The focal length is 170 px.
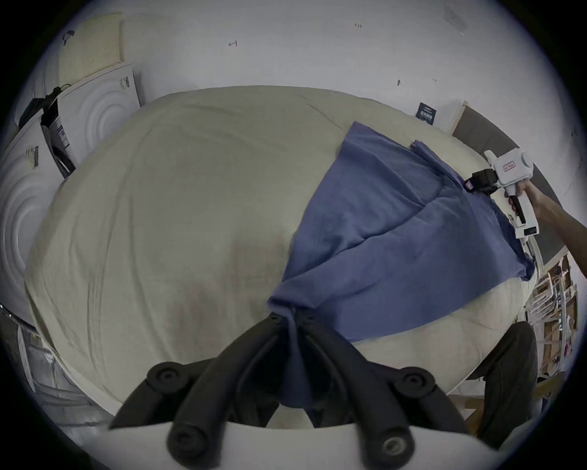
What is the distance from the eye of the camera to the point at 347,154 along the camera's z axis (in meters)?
0.241

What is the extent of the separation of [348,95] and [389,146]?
2.468 ft

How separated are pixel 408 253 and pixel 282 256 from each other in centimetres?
13.4

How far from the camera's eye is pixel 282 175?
203mm

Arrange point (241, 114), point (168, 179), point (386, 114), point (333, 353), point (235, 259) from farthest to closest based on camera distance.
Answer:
point (386, 114) > point (241, 114) > point (168, 179) > point (235, 259) > point (333, 353)

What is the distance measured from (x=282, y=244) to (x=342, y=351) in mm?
104

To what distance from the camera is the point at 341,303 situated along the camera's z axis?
13.0cm

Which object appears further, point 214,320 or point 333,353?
point 214,320

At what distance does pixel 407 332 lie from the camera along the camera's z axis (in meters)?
0.128

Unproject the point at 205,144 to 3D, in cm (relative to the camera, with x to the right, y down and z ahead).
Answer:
(-14.4, -15.0, 23.6)

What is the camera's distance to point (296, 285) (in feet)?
0.396

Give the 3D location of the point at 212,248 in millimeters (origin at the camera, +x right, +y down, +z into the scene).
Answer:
(-72, 11, 143)

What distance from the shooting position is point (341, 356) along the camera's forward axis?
6.0 cm

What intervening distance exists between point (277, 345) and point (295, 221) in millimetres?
115

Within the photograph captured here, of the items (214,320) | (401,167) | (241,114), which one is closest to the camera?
(214,320)

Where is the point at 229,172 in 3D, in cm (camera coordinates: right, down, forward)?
(-8.1, -8.0, 19.8)

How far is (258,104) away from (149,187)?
36.7cm

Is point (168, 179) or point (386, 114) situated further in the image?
point (386, 114)

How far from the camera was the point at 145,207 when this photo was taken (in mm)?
158

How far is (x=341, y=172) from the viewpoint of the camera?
0.218m

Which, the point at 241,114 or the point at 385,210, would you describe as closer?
the point at 385,210

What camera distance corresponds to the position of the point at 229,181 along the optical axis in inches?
7.42

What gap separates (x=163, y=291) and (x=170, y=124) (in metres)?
0.425
